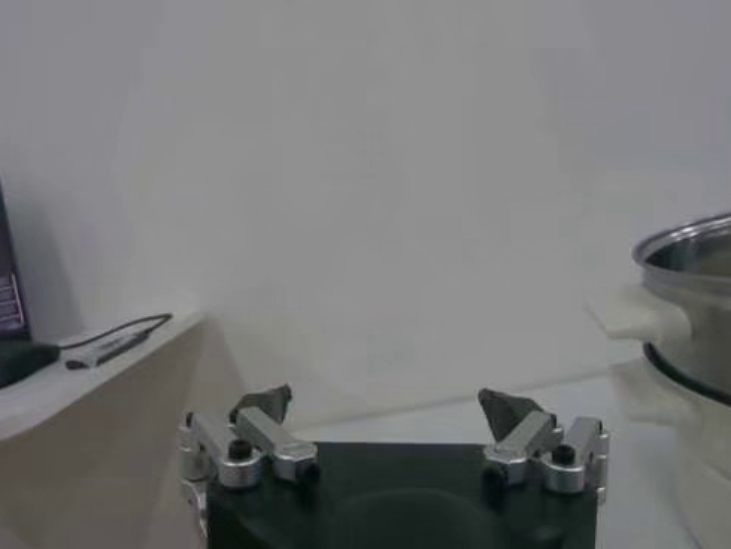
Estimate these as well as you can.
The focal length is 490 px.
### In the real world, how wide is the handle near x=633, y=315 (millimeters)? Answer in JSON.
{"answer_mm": 65}

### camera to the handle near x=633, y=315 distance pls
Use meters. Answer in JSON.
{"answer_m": 0.313}

